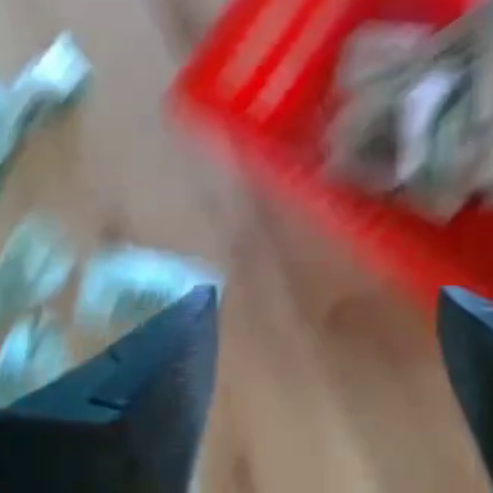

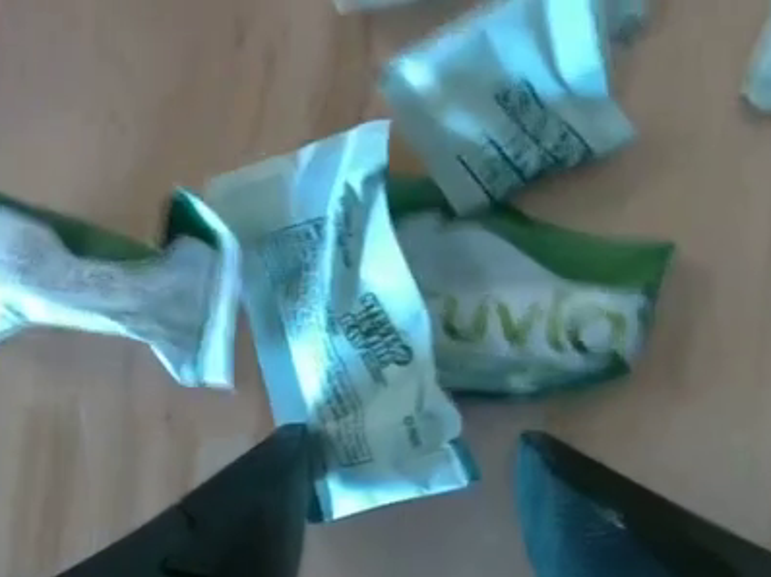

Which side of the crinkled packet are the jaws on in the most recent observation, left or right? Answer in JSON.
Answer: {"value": "right"}
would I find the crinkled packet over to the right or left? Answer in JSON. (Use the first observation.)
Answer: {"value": "left"}
